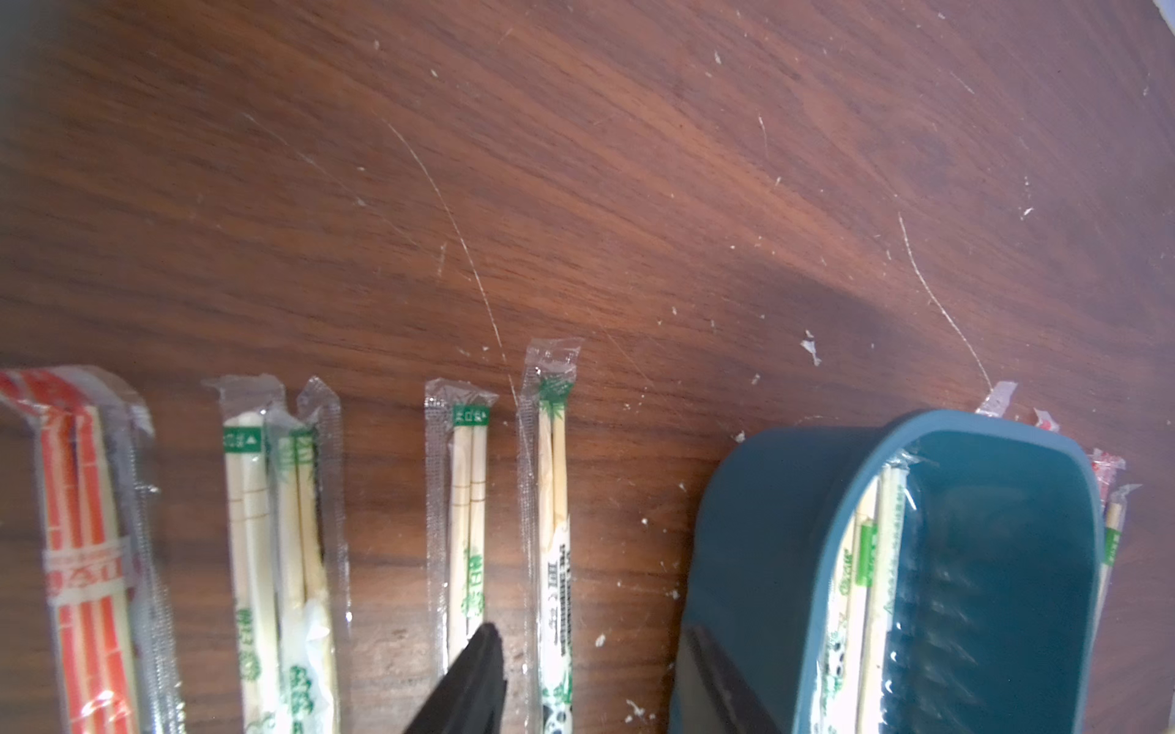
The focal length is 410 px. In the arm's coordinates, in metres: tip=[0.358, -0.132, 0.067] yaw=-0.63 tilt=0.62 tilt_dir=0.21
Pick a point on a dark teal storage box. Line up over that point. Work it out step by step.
Dark teal storage box: pixel (1001, 548)
Going straight down, the gripper lands at: (526, 555)
Offset right in the image ~ 0.202 m
Offset up in the image ~ -0.015 m
Image right, in the arm's axes = (cos(yaw), sin(yaw)) = (cos(-0.63), sin(-0.63)) = (0.808, -0.589)
Image up, in the arm's axes = (-sin(yaw), cos(yaw)) = (0.589, 0.808)
Move = offset right * image right + offset up * image up = 0.202 * (0.808, -0.589) + (-0.015) * (0.589, 0.808) = (0.154, -0.131) m
Target = tip + move = (0.358, -0.132) + (0.154, -0.131) = (0.512, -0.263) m
Length of the move = sqrt(0.154**2 + (-0.131)**2) = 0.202 m
Already lined up (within 0.02 m)? 0.202 >= 0.02, so no
